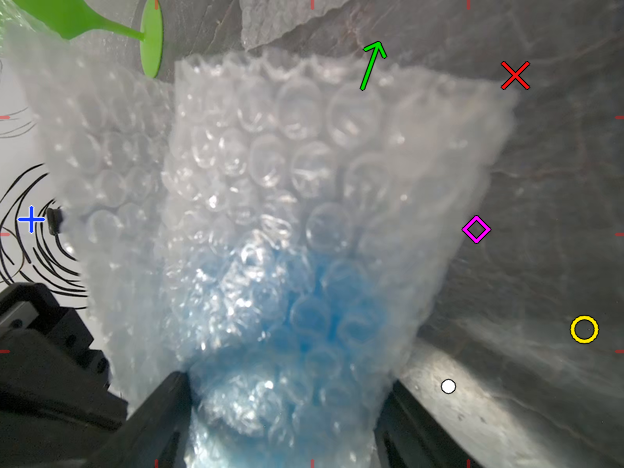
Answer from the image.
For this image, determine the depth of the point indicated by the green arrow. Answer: 11.1 cm
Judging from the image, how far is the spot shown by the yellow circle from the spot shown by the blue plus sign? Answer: 72.2 cm
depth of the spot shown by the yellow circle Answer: 8.6 cm
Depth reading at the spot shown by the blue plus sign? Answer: 44.4 cm
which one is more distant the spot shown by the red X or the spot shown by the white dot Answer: the spot shown by the white dot
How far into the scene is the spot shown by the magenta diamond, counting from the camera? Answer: 9.9 cm
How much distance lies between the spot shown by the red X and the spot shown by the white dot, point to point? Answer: 10.4 cm
